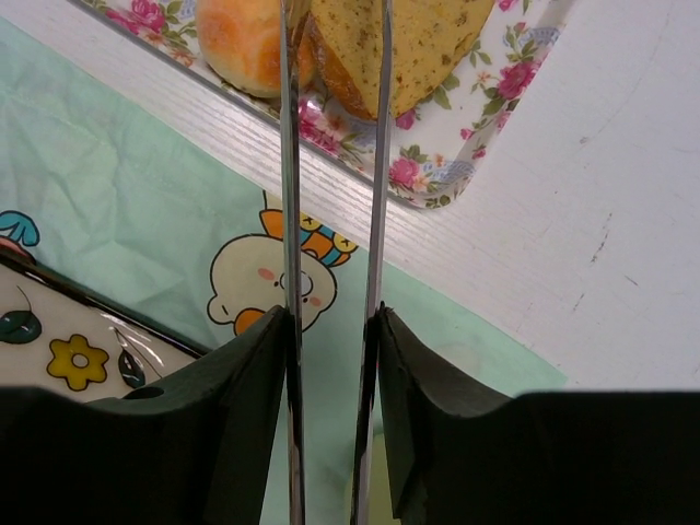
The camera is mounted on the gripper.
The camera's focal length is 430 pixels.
**How far in front of the tool tip does the floral tray at (470, 108) sit along the approach axis, ignoring sideways offset?**
0.148 m.

**Along the approach vector, what's the offset from the TCP to the loaf at (435, 32)?**
0.142 m.

**Is the loaf at (435, 32) positioned to the left or right of the gripper in this frame?**
Right.

